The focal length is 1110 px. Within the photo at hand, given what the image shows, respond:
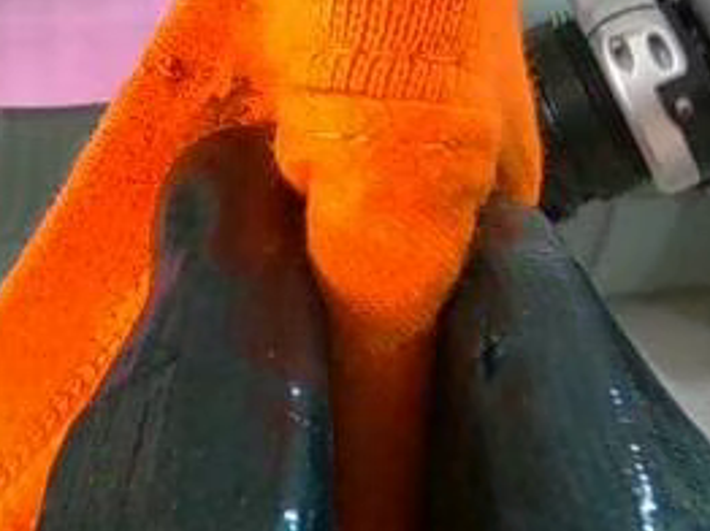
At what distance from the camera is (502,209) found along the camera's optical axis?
0.081 m

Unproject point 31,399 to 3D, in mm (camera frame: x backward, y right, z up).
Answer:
(-112, -33, -14)

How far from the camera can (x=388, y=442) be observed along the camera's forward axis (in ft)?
0.247

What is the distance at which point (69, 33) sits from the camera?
940 millimetres

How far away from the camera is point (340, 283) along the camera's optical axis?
0.238 feet

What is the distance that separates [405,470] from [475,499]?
0.039 ft

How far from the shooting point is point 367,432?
75mm

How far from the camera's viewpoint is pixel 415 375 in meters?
0.074

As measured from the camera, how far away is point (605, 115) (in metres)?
0.311

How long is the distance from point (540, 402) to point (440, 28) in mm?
25

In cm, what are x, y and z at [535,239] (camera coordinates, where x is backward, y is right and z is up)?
(-7.8, 1.2, 0.2)

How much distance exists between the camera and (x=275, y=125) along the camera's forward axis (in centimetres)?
8.5

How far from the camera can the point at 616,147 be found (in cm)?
31.6

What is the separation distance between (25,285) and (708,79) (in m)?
0.239

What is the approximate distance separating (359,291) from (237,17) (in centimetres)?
2.9

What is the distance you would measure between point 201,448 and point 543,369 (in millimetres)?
21

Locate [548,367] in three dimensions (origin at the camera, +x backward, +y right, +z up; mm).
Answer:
(-66, 11, -6)
